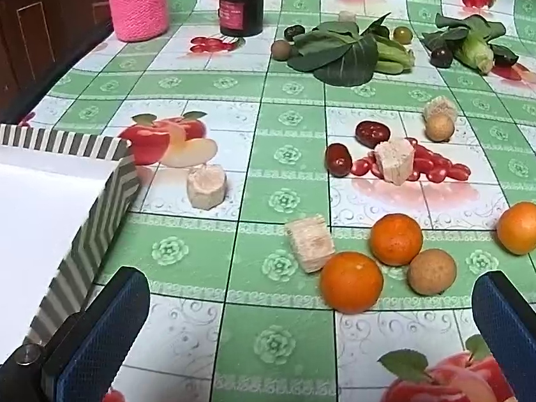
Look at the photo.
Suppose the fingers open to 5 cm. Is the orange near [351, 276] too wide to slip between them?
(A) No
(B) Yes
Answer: A
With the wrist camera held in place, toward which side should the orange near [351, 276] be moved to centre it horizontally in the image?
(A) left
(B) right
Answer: A
